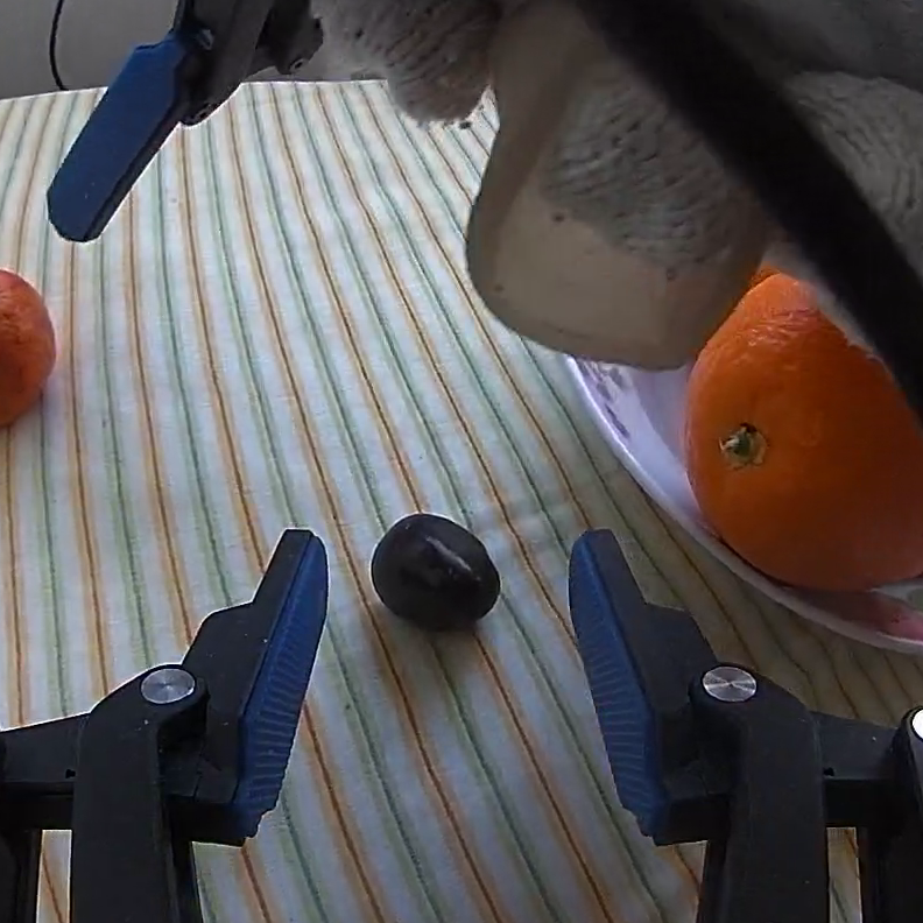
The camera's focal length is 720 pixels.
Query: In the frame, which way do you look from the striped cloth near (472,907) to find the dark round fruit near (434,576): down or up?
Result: Up.
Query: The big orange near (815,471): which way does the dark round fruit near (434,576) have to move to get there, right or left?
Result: Right.
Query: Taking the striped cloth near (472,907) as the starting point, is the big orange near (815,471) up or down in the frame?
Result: Up.
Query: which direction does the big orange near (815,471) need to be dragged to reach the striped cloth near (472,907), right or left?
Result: Left.
